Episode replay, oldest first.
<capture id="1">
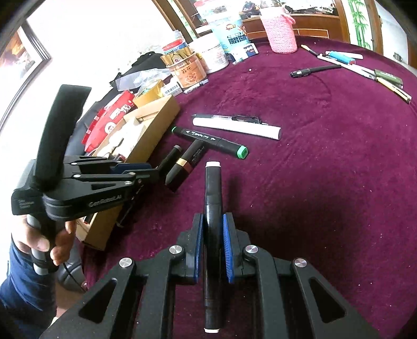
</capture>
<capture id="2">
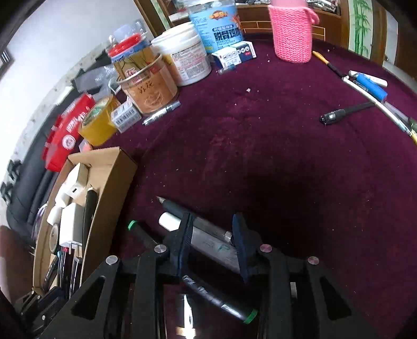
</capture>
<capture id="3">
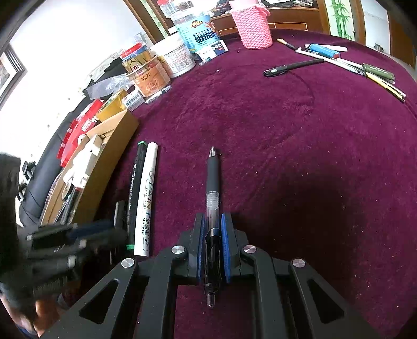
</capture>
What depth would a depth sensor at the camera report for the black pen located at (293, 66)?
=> In this image, the depth of the black pen located at (293, 66) is roughly 20.7 centimetres.
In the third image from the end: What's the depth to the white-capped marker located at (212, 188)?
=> The depth of the white-capped marker located at (212, 188) is 12.9 centimetres.
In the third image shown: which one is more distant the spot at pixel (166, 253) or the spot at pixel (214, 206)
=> Looking at the spot at pixel (166, 253) and the spot at pixel (214, 206), the one further back is the spot at pixel (214, 206).
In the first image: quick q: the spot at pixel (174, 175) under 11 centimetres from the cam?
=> No.
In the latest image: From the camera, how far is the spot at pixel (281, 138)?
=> In camera coordinates, the spot at pixel (281, 138) has a depth of 14.9 centimetres.
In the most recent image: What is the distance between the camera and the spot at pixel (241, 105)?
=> The camera's distance to the spot at pixel (241, 105) comes out to 19.7 centimetres.
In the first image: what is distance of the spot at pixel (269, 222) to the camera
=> The depth of the spot at pixel (269, 222) is 13.0 centimetres.
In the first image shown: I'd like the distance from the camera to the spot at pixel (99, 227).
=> The spot at pixel (99, 227) sits 16.9 centimetres from the camera.
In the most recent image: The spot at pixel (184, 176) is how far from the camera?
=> The z-distance from the camera to the spot at pixel (184, 176) is 16.8 centimetres.
